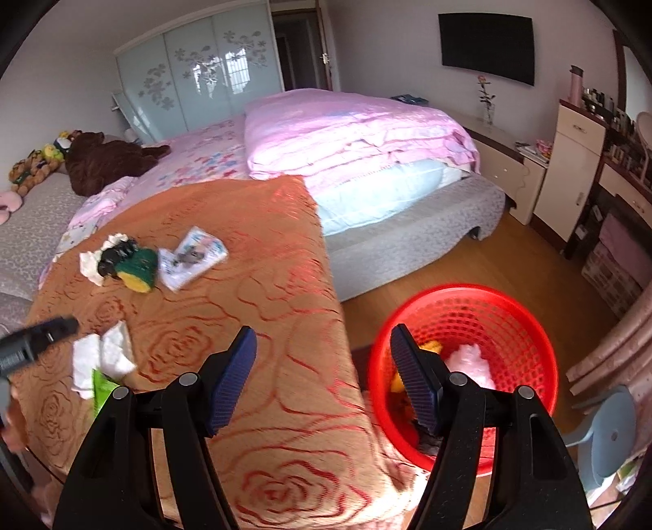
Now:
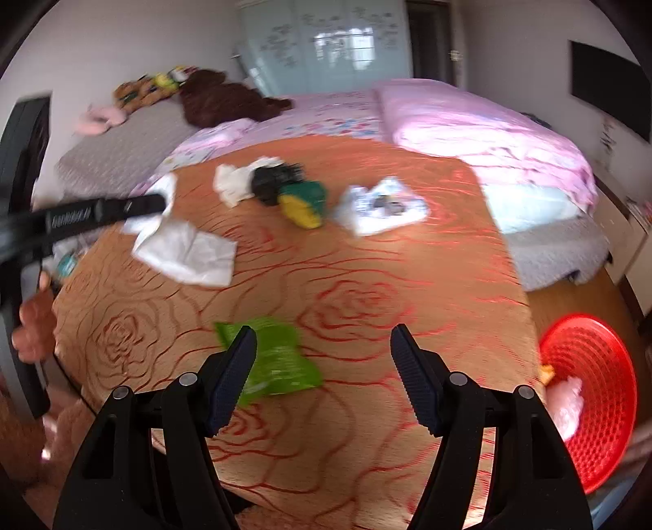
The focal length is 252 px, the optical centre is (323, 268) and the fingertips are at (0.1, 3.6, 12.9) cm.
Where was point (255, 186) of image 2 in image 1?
[100, 269]
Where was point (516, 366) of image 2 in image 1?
[310, 374]
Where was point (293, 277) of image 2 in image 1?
[135, 337]
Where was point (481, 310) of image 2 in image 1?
[273, 329]
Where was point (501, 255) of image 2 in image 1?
[301, 266]
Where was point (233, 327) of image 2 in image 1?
[105, 385]
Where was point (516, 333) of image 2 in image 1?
[310, 342]
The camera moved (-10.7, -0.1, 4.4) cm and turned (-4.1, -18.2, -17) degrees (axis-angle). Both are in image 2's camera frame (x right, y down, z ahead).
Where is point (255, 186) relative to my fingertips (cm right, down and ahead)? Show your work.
Same point in image 1: (100, 269)
Lens distortion: too large to triangulate
Estimated depth ≈ 24.3 cm
Right of the camera ≈ -7.0 cm
Down from the camera ≈ -8.4 cm
From the fingertips = (right, down, depth) - fingertips = (-7.0, -8.4, 24.3) - (0.1, 3.6, 12.9) = (-7.1, -12.0, 11.4) cm
Between the fingers? no
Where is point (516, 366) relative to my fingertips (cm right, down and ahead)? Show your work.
Same point in image 1: (310, 374)
Lens distortion: too large to triangulate
Estimated depth ≈ 12.3 cm
Right of the camera ≈ 13.1 cm
Down from the camera ≈ 6.7 cm
From the fingertips = (right, down, depth) - fingertips = (13.1, 6.7, 12.3) - (0.1, 3.6, 12.9) = (13.0, 3.1, -0.6) cm
Between the fingers? no
